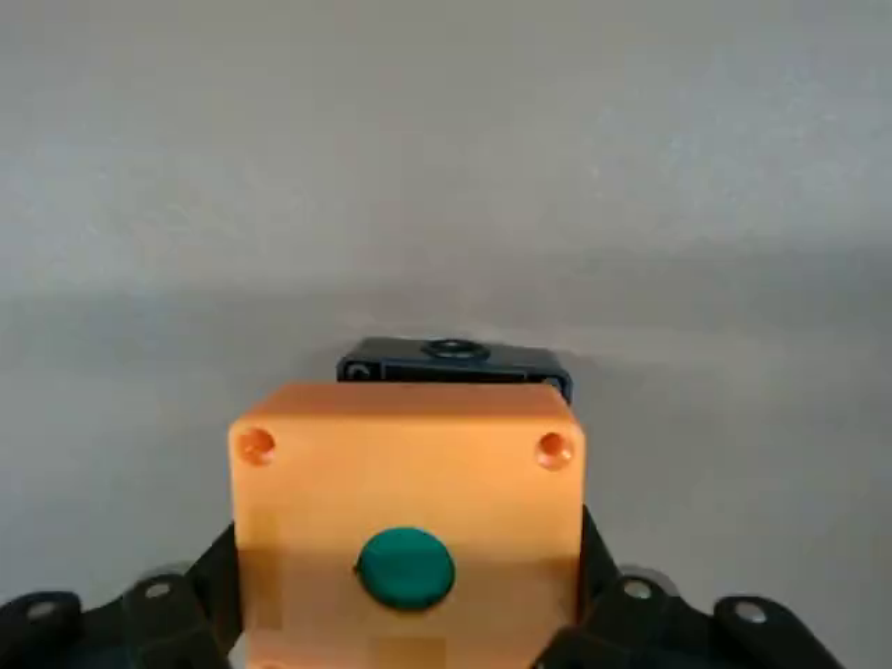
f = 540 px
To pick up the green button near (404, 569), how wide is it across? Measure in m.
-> 0.020m.
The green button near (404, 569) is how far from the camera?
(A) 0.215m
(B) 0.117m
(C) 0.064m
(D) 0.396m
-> B
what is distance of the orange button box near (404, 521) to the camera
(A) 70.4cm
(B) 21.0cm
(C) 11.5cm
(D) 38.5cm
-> C
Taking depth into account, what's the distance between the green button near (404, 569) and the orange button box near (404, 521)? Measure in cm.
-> 1.1cm.
